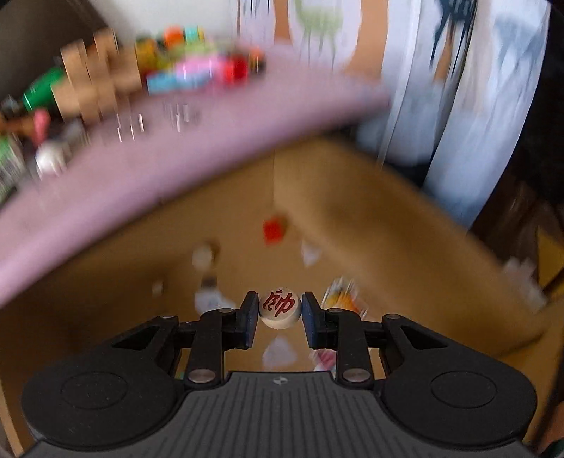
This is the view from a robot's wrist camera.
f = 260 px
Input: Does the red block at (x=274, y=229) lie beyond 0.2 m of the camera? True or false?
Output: true
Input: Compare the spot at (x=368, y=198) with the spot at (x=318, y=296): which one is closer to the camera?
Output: the spot at (x=368, y=198)
